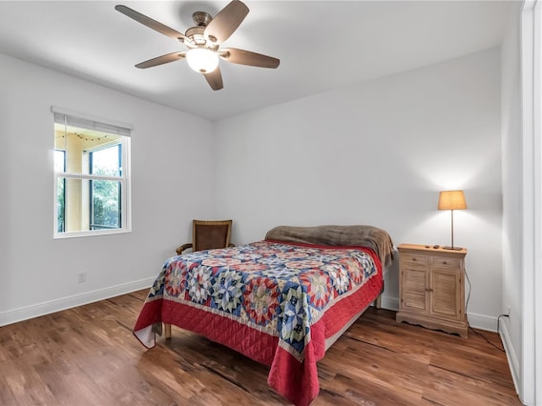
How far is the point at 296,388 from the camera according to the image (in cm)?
158

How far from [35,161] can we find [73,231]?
879 mm

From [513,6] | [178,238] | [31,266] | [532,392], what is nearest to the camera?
[532,392]

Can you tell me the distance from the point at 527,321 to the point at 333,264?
1.19 m

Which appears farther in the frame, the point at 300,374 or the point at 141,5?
the point at 141,5

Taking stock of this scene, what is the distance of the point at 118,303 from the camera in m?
3.29

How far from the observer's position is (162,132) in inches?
162

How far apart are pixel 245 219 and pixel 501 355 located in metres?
3.32

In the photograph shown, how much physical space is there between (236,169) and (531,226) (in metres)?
3.72

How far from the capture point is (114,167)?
3.72 metres

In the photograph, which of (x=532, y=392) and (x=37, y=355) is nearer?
(x=532, y=392)

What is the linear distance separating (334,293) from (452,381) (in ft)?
3.02

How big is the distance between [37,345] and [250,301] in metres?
1.93

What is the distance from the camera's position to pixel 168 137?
13.7 ft

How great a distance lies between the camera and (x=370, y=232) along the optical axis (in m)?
2.99

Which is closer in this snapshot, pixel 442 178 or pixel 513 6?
pixel 513 6

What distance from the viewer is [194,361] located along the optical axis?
80.8 inches

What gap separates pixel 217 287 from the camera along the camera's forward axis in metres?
2.04

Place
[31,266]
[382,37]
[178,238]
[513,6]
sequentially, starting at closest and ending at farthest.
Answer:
[513,6] → [382,37] → [31,266] → [178,238]

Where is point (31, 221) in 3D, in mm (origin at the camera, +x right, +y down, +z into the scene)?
(-2493, 195, 2903)

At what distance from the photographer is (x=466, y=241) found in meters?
2.67

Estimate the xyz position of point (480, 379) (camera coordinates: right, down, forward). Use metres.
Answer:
(1.39, 1.17, 1.80)

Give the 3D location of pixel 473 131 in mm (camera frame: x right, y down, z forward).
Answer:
(1967, -697, 2636)
